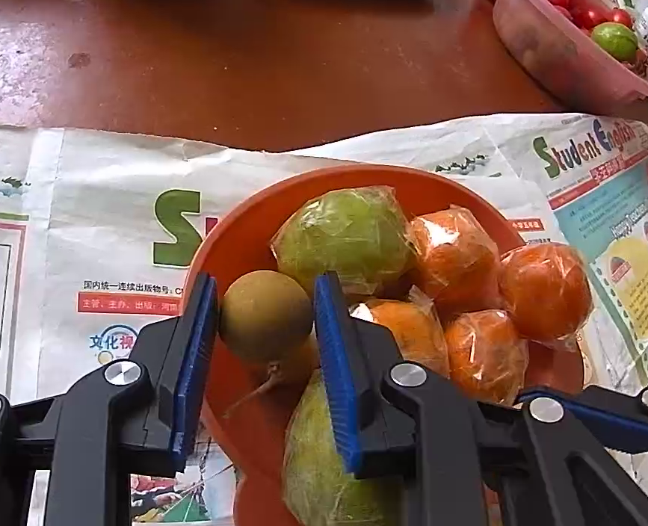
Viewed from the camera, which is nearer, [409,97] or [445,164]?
[445,164]

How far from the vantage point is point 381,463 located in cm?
7.4

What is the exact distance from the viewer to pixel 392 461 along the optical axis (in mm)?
74

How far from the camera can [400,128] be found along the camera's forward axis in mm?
251

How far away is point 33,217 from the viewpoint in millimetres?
147

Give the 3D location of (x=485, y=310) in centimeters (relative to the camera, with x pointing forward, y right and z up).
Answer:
(17.4, 6.3, -2.0)

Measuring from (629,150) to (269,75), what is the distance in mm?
342

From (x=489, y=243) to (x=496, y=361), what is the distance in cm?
4.7

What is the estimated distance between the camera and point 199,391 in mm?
87

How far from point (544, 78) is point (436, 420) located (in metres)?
0.373

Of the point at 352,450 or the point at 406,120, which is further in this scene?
the point at 406,120

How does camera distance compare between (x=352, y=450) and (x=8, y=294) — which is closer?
(x=352, y=450)

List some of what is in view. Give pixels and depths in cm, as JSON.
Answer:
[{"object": "orange plate", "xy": [235, 240], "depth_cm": 15.6}, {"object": "small brown round fruit", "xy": [265, 316], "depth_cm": 11.4}]

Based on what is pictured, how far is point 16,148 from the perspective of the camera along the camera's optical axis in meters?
0.150

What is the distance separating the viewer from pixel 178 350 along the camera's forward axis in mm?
90

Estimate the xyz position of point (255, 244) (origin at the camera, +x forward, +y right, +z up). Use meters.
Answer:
(0.162, -0.024, 0.006)

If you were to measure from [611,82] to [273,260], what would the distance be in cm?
33.3

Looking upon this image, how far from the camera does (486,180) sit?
0.257 metres
